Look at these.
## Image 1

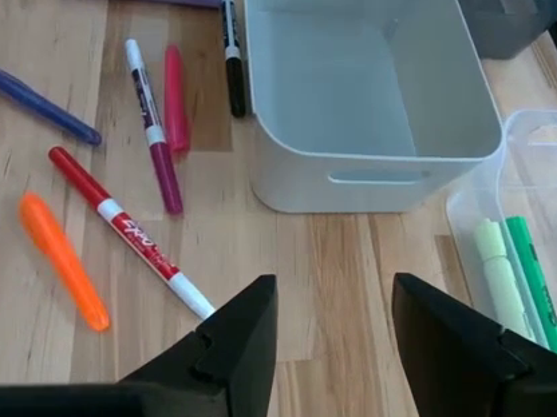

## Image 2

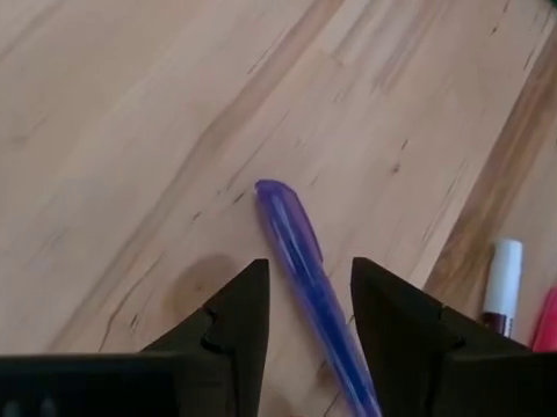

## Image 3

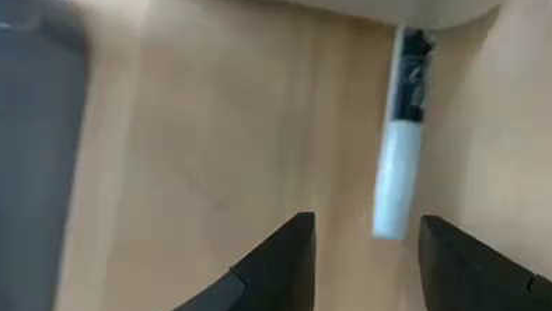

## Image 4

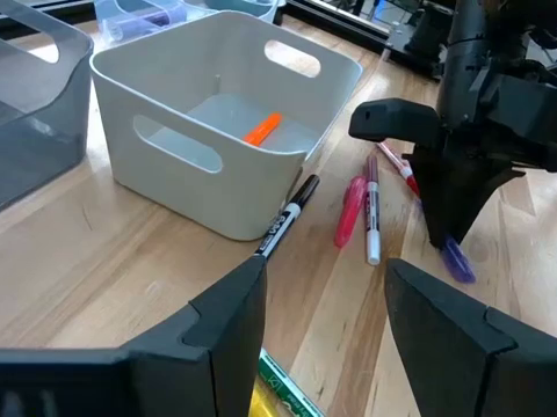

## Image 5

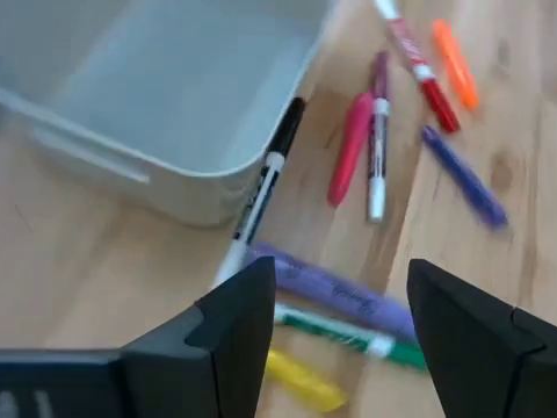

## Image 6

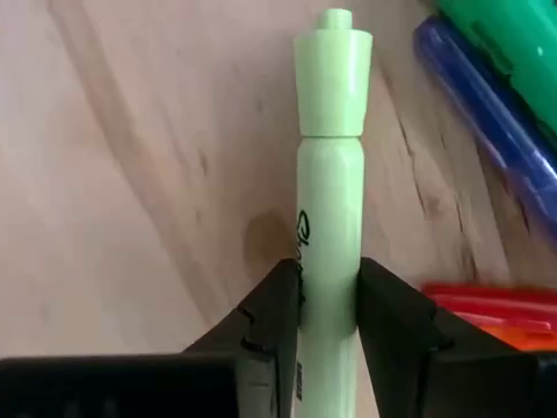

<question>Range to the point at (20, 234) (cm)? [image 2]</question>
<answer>12.1 centimeters</answer>
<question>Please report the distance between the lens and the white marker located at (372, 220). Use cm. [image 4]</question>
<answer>31.7 centimeters</answer>
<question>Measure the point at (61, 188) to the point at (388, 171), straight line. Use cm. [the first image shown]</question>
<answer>18.9 centimeters</answer>
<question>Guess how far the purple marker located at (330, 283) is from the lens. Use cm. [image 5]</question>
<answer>22.4 centimeters</answer>
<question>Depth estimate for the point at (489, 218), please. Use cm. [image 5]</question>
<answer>26.6 centimeters</answer>
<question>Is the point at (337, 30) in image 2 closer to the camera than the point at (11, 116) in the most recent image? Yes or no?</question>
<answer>no</answer>
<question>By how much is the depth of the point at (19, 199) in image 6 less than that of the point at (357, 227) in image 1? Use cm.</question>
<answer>16.4 centimeters</answer>
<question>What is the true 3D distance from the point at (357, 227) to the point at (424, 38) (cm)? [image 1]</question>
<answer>15.4 centimeters</answer>
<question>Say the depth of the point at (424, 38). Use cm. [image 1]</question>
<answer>31.9 centimeters</answer>
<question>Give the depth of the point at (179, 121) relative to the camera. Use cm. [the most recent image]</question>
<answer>10.7 centimeters</answer>
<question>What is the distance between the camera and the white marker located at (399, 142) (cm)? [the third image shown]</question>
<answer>11.7 centimeters</answer>
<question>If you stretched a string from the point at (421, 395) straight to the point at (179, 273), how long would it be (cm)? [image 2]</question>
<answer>8.4 centimeters</answer>
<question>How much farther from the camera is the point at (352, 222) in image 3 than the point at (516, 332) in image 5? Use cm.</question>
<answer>6.5 centimeters</answer>
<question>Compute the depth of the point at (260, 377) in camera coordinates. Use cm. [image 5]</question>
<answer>9.0 centimeters</answer>
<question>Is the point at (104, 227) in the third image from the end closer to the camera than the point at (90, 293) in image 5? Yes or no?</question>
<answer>no</answer>
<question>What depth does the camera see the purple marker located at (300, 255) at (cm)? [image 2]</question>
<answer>12.5 centimeters</answer>
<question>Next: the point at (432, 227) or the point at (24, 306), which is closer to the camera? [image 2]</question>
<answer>the point at (24, 306)</answer>
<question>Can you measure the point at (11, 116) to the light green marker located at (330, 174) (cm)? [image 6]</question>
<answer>9.7 centimeters</answer>
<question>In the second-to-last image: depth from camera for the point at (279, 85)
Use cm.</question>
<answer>28.1 centimeters</answer>
